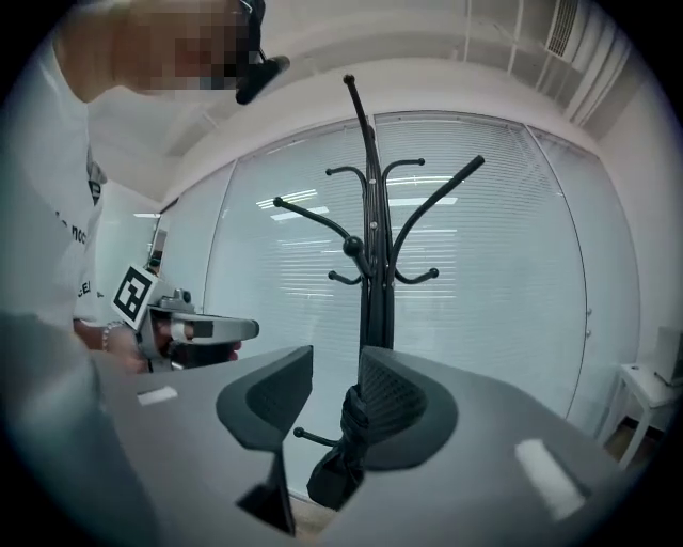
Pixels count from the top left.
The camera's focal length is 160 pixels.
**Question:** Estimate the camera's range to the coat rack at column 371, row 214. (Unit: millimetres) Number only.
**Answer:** 277

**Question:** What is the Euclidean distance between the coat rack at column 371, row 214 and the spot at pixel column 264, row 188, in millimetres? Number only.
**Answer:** 984

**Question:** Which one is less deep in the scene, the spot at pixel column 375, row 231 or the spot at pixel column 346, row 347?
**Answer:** spot at pixel column 375, row 231

